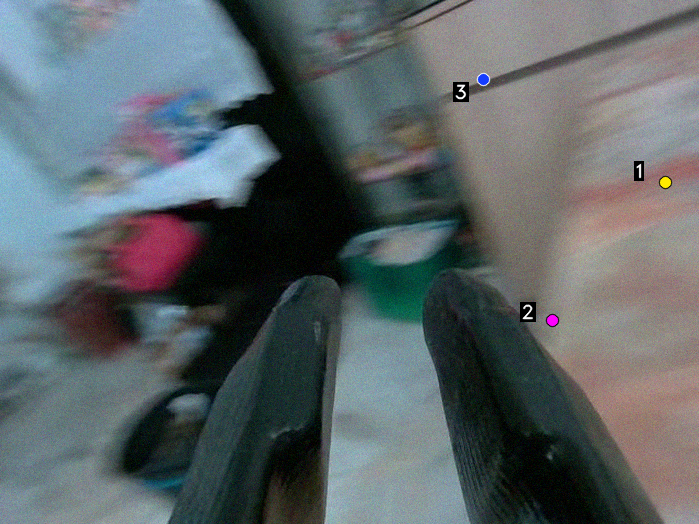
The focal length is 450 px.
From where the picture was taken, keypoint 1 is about 0.360 m away.
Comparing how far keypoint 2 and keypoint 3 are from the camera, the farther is keypoint 3.
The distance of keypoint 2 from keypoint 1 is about 0.176 m.
